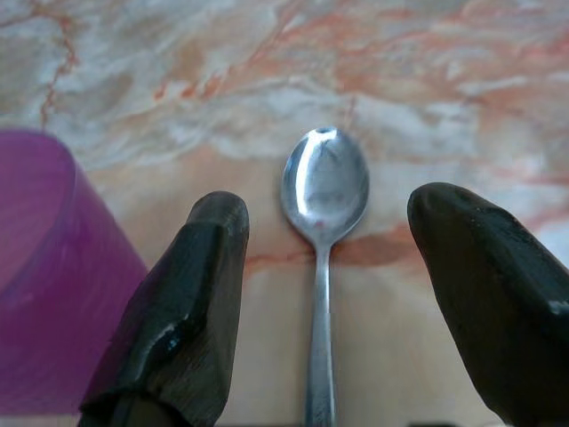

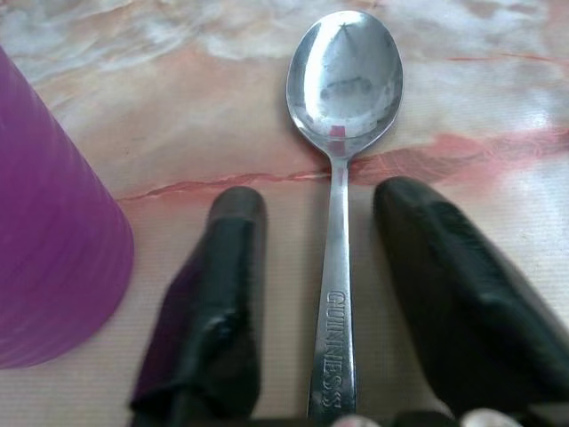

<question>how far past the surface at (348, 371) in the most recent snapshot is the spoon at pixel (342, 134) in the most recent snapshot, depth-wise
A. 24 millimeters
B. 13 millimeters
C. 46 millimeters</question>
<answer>C.</answer>
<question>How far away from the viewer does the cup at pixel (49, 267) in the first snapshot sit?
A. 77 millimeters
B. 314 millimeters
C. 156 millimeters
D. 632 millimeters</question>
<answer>A.</answer>
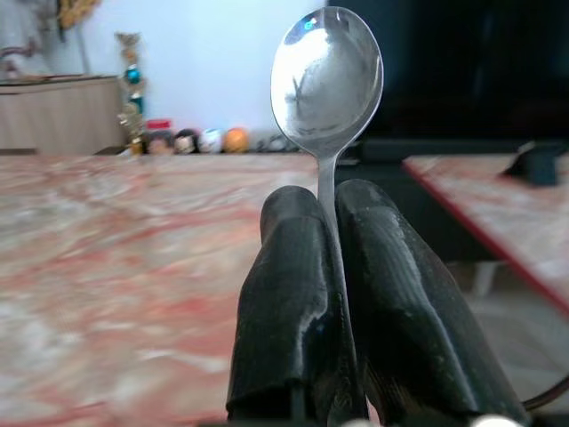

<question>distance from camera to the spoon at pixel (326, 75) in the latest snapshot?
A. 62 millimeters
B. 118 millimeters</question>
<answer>B.</answer>
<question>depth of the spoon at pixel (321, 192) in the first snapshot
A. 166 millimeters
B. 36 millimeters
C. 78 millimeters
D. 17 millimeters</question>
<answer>A.</answer>
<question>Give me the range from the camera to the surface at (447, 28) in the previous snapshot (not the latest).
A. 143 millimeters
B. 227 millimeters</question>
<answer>A.</answer>
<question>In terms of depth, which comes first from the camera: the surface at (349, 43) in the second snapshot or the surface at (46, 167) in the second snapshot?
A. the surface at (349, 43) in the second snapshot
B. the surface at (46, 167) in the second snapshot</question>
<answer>B.</answer>
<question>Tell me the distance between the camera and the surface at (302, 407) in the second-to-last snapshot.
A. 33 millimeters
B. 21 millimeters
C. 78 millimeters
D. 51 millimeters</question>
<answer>C.</answer>
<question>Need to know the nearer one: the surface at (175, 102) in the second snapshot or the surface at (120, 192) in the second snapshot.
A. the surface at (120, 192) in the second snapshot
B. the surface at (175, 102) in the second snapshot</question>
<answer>A.</answer>
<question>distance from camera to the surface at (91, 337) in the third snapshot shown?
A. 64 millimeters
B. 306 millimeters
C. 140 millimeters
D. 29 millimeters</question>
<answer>B.</answer>
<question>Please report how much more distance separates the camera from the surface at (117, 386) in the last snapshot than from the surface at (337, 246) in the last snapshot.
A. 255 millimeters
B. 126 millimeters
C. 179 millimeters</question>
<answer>C.</answer>
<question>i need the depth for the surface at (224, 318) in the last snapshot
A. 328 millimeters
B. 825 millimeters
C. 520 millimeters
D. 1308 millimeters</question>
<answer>A.</answer>
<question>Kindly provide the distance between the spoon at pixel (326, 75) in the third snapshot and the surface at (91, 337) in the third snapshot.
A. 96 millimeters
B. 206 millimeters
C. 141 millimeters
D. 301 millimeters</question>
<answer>D.</answer>
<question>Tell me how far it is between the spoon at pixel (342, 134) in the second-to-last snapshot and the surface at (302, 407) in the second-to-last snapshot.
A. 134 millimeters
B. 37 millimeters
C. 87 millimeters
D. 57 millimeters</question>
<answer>C.</answer>
